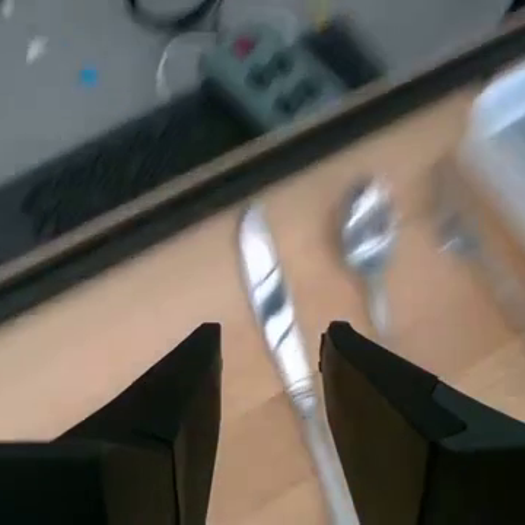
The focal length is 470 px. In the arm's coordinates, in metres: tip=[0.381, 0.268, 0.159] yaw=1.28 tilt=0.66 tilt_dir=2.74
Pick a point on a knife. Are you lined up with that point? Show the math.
Knife: at (271, 315)
Going straight down, the gripper lands at: (223, 389)
Offset right in the image: about 0.028 m
Offset up in the image: about 0.042 m
Image right, in the arm's axes = (cos(yaw), sin(yaw)) = (cos(1.28), sin(1.28)) = (0.287, 0.958)
Image up, in the arm's axes = (-sin(yaw), cos(yaw)) = (-0.958, 0.287)
Move = offset right * image right + offset up * image up = 0.028 * (0.287, 0.958) + 0.042 * (-0.958, 0.287) = (-0.032, 0.039) m
Target = tip + move = (0.381, 0.268) + (-0.032, 0.039) = (0.349, 0.307) m
Distance to move = sqrt((-0.032)^2 + 0.039^2) = 0.050 m
Lined up (within 0.02 m)? 0.050 >= 0.02, so no
